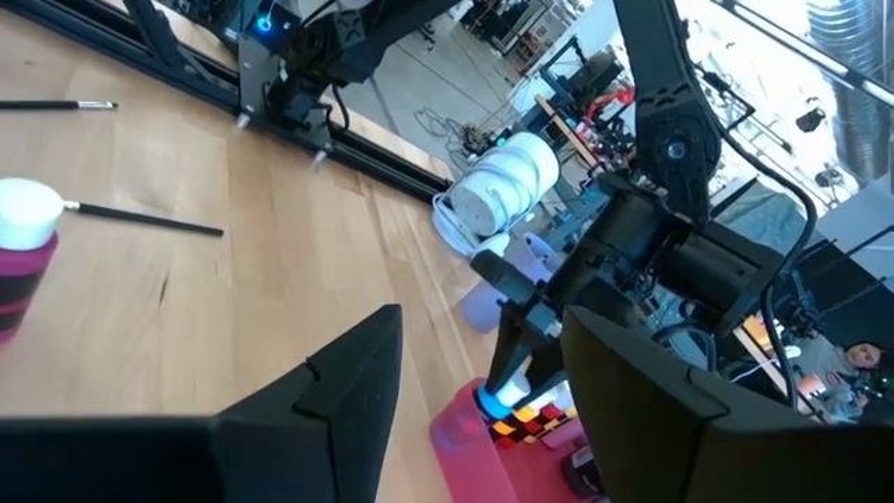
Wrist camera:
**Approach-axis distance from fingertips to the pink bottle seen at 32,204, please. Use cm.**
10.4 cm along the approach axis.

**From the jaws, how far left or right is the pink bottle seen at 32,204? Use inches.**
It's 7.8 in left.

